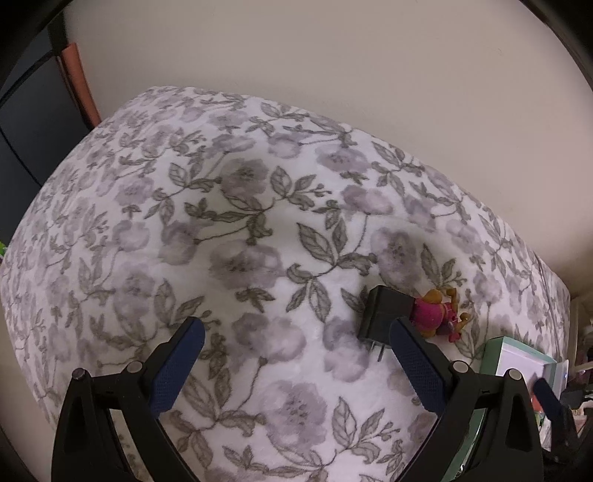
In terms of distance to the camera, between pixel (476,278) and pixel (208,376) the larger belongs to pixel (476,278).
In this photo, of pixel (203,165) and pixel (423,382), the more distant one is pixel (203,165).
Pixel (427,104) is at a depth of 25cm.
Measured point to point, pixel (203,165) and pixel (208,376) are 27cm apart.
